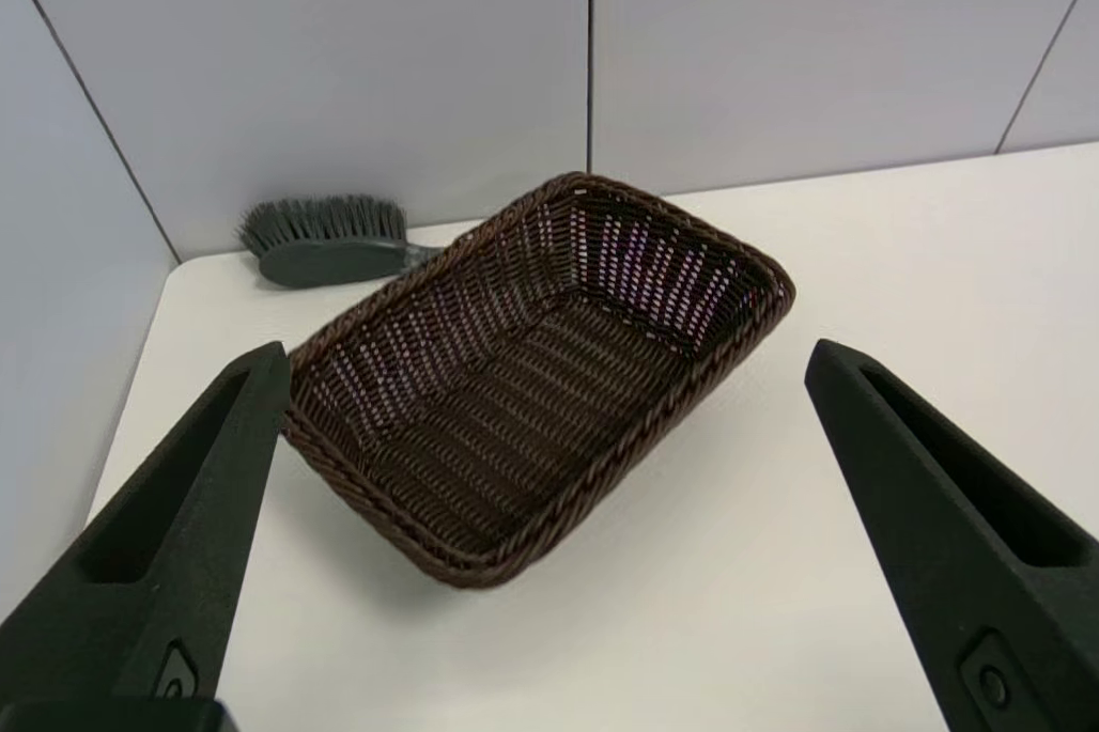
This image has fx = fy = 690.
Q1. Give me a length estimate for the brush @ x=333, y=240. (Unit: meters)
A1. 0.15 meters

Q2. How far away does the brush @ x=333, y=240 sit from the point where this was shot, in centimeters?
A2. 59 centimeters

